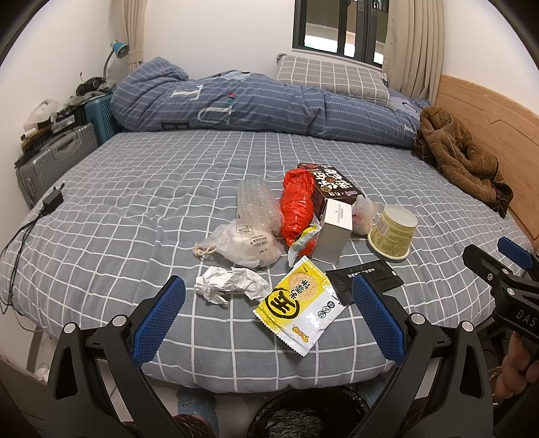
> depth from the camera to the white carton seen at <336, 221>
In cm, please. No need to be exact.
27 cm
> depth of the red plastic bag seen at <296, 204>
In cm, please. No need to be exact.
33 cm
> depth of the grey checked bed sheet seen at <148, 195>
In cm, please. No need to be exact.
40 cm
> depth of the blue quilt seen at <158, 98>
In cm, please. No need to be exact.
77 cm
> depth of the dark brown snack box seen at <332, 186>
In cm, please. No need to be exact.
38 cm
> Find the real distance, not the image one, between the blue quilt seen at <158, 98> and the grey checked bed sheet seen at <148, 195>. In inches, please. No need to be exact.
28 in
